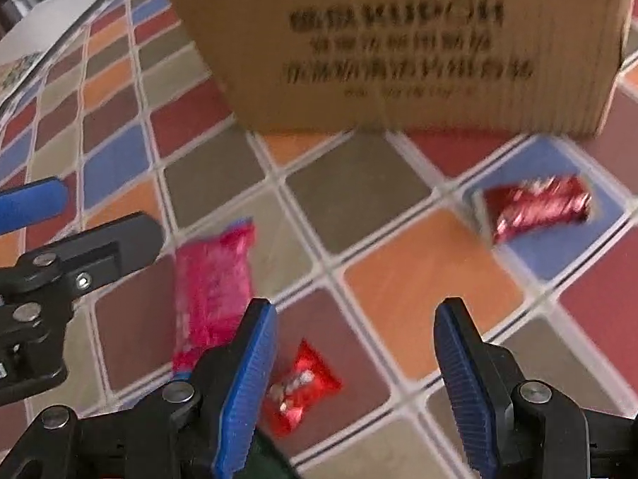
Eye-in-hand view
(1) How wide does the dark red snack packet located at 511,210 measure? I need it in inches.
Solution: 0.9
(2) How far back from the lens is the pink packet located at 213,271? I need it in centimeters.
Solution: 21.4
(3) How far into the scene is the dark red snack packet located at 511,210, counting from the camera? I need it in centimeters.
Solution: 19.5
